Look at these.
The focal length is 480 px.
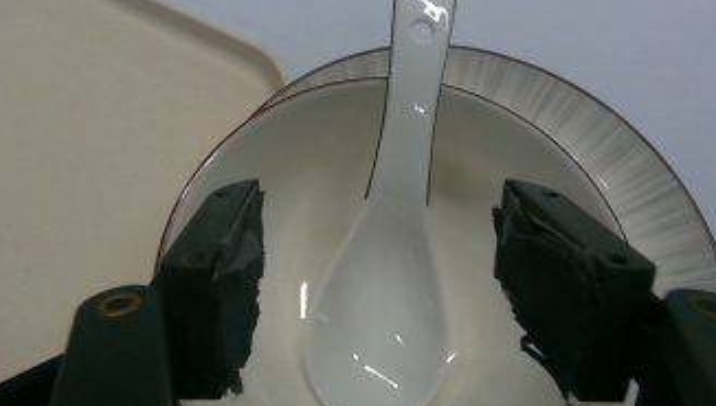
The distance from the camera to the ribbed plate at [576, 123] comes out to 0.19 m.
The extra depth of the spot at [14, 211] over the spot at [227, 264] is 0.12 m.
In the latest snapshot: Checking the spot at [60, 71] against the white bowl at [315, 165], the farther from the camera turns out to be the spot at [60, 71].
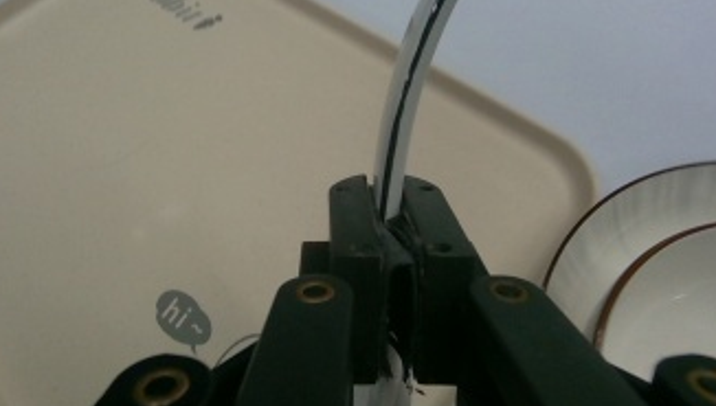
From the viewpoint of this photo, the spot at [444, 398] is 0.19 m away.
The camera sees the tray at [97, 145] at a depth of 0.26 m.
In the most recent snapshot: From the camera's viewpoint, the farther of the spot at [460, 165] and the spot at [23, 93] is the spot at [23, 93].
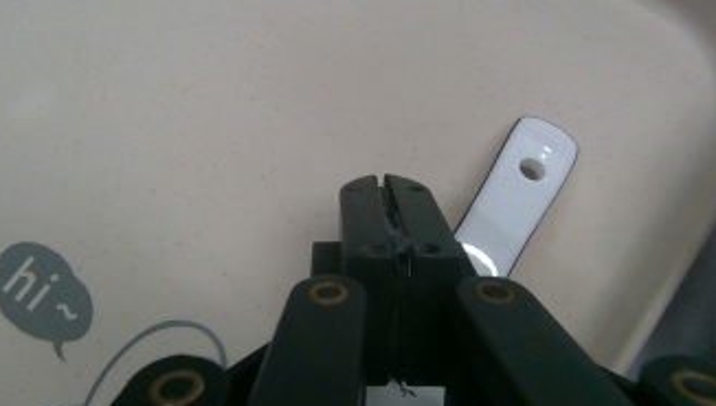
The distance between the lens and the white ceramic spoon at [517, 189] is 0.13 m.
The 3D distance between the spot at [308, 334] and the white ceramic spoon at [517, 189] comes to 0.08 m.
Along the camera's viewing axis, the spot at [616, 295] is 0.12 m out.
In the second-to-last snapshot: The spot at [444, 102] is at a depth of 0.26 m.
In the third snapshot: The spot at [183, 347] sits 0.11 m from the camera.
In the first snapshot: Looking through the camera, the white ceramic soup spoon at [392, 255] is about 0.15 m away.
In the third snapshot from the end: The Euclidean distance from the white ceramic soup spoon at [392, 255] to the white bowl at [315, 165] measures 0.04 m.
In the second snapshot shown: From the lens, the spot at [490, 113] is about 0.25 m away.
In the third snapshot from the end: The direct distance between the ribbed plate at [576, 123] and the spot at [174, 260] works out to 0.17 m.
